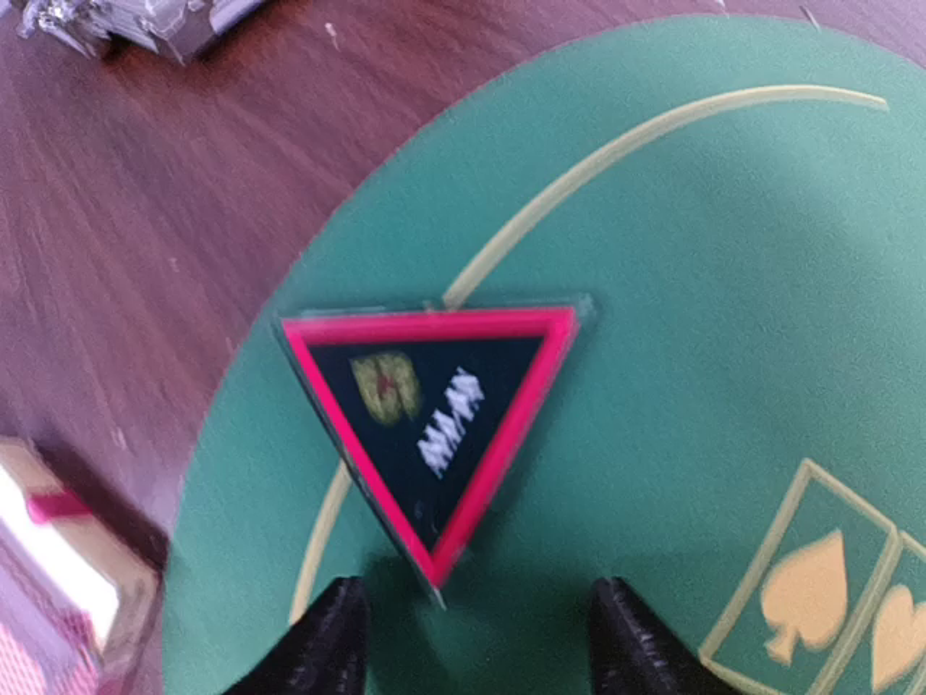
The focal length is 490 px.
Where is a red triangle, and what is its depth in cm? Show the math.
Position in the image: (551, 325)
Edges: (430, 312), (440, 585)
Span in the image = sqrt((440 - 430)^2 + (585 - 312)^2) = 273 px
Physical span: about 5.4 cm
Depth = focal length * physical span / span in the image = 490 * 5.4 / 273 = 9.7 cm
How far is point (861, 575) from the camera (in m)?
0.091
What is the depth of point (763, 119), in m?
0.121
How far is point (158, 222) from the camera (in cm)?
11.9
